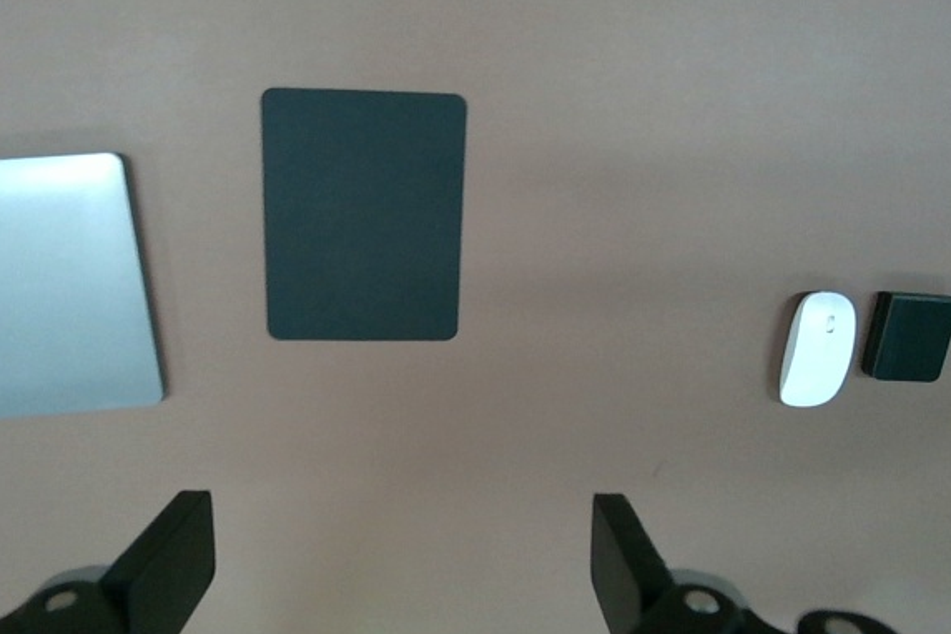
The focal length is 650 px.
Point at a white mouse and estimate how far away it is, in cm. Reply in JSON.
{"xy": [820, 350], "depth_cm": 58.5}
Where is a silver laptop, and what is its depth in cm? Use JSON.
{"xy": [29, 321], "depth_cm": 52.3}
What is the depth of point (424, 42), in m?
0.51
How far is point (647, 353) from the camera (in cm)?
59.5
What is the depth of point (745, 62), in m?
0.54
